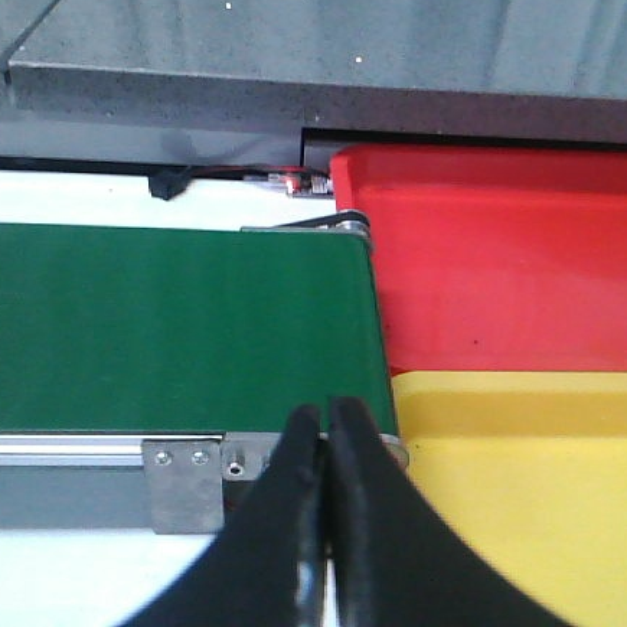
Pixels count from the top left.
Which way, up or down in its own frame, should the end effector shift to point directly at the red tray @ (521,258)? down
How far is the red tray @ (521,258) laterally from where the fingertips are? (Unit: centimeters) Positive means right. 15.1
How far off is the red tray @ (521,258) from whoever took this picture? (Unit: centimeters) 53.6
